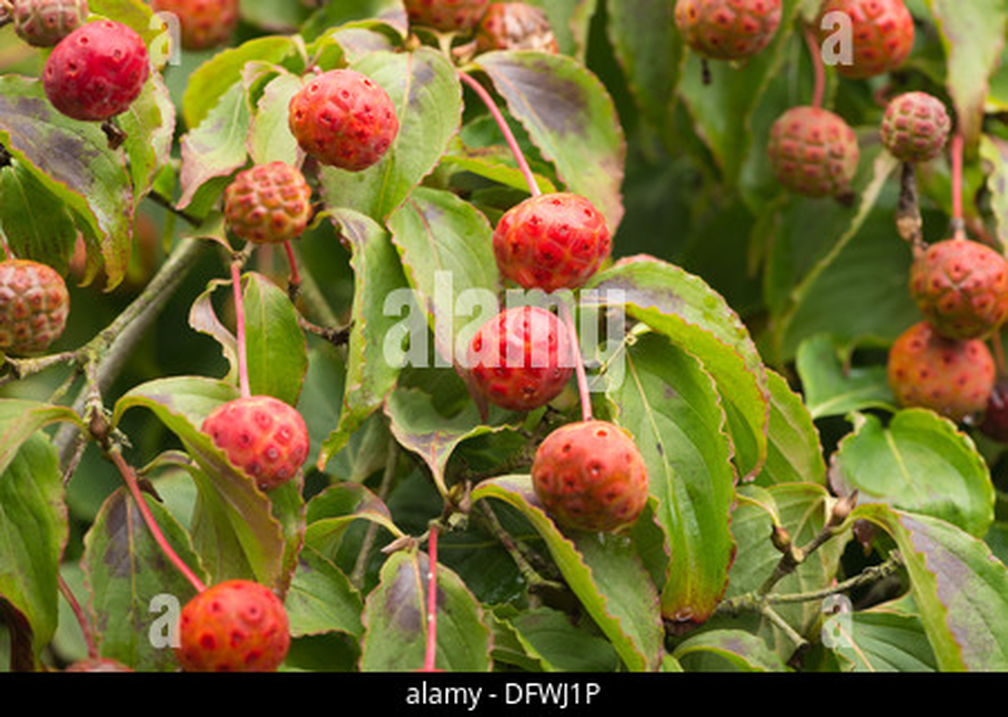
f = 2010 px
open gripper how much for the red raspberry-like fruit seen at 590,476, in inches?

0.8 inches

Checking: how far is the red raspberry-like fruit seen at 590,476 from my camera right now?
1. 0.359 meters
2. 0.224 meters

1. 0.359 meters

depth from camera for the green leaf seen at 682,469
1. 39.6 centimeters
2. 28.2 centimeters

1. 39.6 centimeters

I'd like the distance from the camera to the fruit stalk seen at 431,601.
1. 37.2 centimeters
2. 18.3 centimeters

1. 37.2 centimeters

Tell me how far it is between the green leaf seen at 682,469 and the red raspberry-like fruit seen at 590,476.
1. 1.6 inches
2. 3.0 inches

1. 1.6 inches

